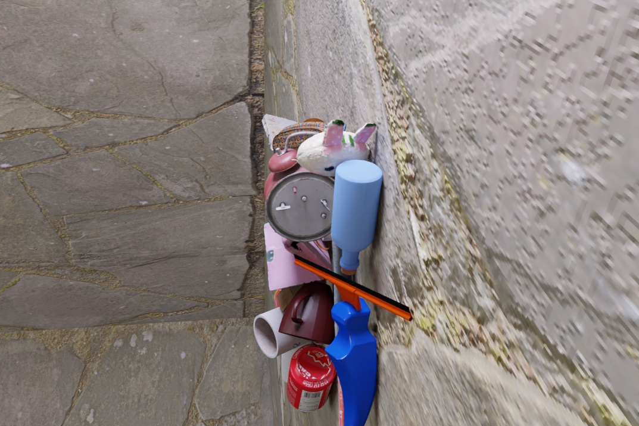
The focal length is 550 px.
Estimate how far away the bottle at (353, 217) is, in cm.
58.5
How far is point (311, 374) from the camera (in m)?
0.870
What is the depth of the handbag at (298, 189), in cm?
81.2
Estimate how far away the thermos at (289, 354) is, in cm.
115.3
